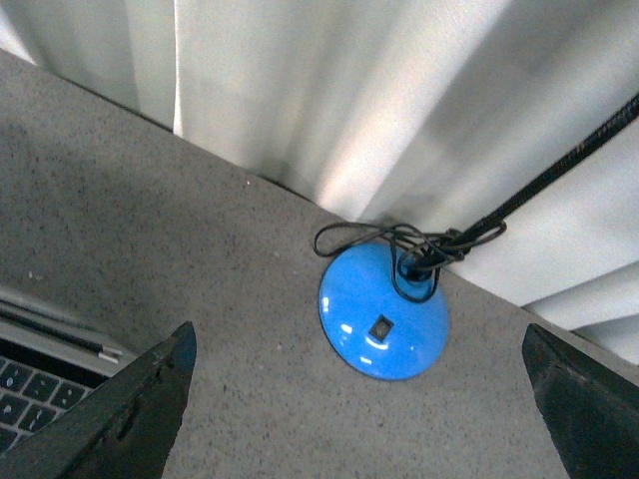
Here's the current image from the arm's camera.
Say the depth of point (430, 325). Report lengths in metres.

0.384 metres

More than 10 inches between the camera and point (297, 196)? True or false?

True

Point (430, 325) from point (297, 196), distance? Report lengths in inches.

7.5 inches

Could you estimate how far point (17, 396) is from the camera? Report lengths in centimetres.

27.0 centimetres

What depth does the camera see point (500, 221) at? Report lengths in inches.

11.8 inches

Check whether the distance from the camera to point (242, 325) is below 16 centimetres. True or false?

False

